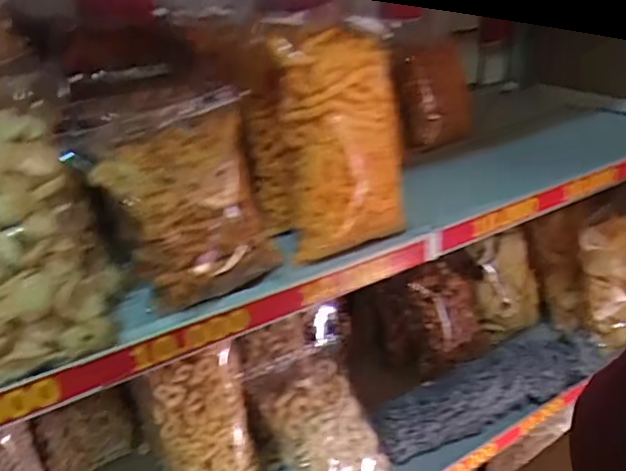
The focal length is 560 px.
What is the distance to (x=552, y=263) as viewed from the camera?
866 mm

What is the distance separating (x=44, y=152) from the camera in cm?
37.6

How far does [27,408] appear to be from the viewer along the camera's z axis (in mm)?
370

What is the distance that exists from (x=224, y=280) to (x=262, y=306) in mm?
37

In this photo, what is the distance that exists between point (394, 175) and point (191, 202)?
0.619ft

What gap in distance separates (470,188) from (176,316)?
52.4 cm

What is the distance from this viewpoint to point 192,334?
418 millimetres

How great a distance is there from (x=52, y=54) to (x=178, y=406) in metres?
0.393

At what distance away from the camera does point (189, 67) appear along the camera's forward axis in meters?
0.577

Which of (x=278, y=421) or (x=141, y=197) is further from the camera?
(x=278, y=421)

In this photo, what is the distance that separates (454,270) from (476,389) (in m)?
0.179

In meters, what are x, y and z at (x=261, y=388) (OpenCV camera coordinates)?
(-0.062, 0.185, 0.679)

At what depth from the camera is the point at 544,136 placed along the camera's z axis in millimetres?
857

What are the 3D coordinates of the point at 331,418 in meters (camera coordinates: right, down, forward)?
(0.022, 0.219, 0.672)

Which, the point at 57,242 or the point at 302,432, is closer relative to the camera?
the point at 57,242

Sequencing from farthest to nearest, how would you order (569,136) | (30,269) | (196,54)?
(569,136) → (196,54) → (30,269)

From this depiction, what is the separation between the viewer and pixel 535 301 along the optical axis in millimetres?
904

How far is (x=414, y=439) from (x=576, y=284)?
37.7 centimetres

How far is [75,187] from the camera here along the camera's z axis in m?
0.400

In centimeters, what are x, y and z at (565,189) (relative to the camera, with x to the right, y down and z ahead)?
(26.2, -4.8, 58.3)

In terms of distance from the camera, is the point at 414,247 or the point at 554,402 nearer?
the point at 414,247

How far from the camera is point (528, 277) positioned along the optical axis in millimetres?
881

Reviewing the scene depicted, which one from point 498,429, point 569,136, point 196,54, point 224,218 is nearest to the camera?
point 224,218
